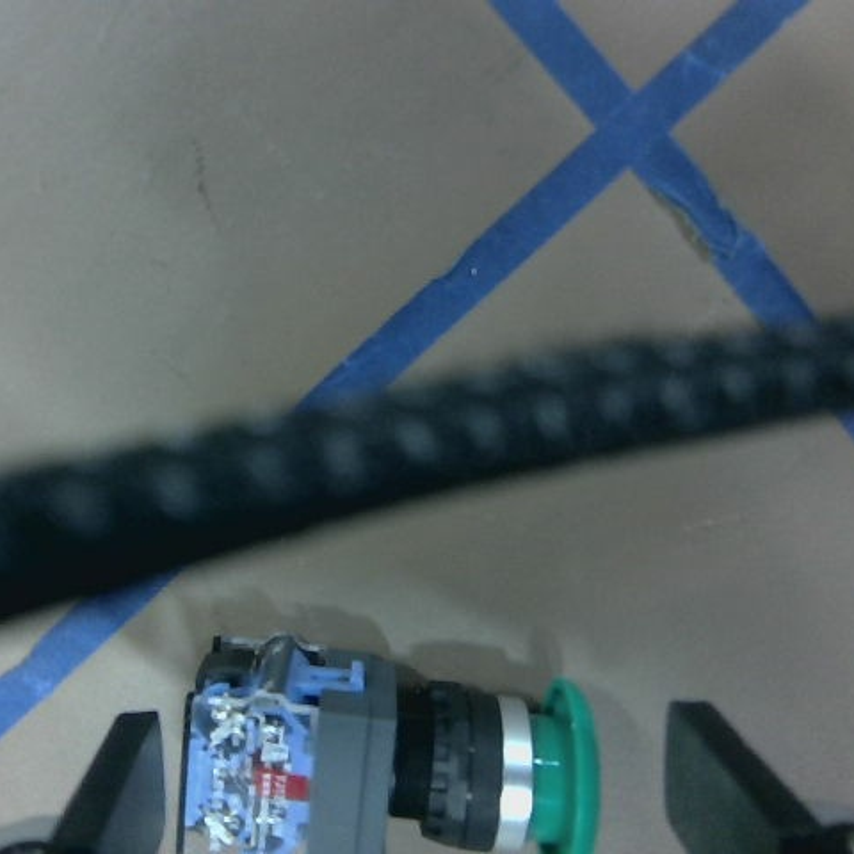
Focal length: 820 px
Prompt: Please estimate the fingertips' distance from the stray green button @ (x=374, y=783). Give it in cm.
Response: 1.2 centimetres.

